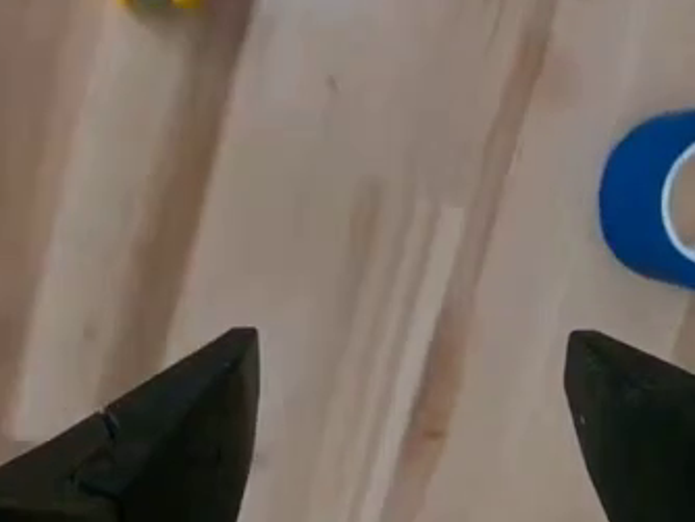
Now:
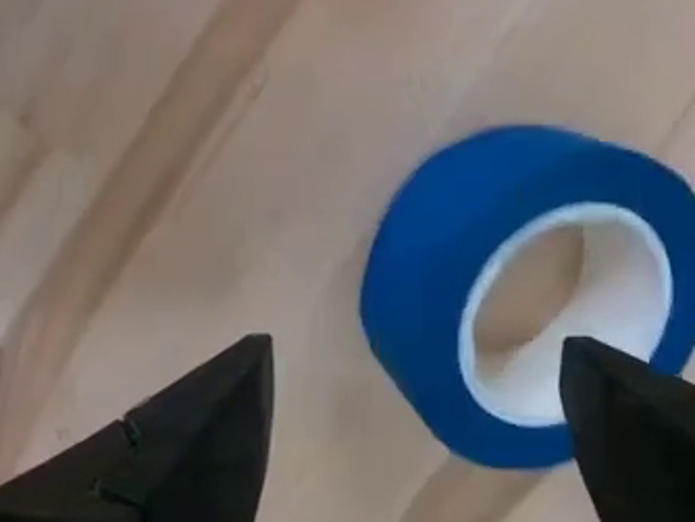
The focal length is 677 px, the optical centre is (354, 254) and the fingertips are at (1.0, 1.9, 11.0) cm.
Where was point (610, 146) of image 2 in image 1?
out of view
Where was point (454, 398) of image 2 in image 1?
[674, 258]
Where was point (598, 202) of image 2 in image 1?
out of view
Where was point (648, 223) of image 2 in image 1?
out of view
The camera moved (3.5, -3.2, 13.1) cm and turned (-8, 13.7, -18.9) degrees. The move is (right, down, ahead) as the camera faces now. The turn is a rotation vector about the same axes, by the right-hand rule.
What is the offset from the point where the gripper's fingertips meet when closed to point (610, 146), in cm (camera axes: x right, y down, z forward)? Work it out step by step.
In image 1: out of view, so can't triangulate
Depth by eye ≈ 12.0 cm
Right of the camera = (x − centre x) × depth / focal length = (610 − 354) × 12.0 / 677 = 4.5 cm
Down from the camera = (y − centre y) × depth / focal length = (146 − 254) × 12.0 / 677 = -1.9 cm
Offset = (right, down, depth) − fingertips = (4.5, -1.9, 12.0) − (1.0, 1.9, 11.0) = (3.5, -3.8, 1.0) cm
Between the fingers? no
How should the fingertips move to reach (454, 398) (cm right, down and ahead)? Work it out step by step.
In image 1: (674, 258)
Lens distortion: small
Without the rotation = (674, 258) rotated by (8, -13.7, 18.9) degrees = (493, 238)
Disparity in y = 238 − 398 = -160 px
Pixels from centre = 238 − 254 = -16 px
Depth = (focal length × move down − pixels from centre × move ahead) / disparity = (677 × (-3.2) − (-16) × 13.1) / (-160) = (-2166.4 − (-209.6)) / (-160) = -1956.8 / (-160) = 12.2 cm
Right of the camera = (x − centre x) × depth / focal length = (454 − 354) × 12.2 / 677 = 1.8 cm
Down from the camera = (y − centre y) × depth / focal length = (398 − 254) × 12.2 / 677 = 2.6 cm
Offset = (right, down, depth) − fingertips = (1.8, 2.6, 12.2) − (1.0, 1.9, 11.0) = (0.8, 0.7, 1.2) cm
Between the fingers? maybe
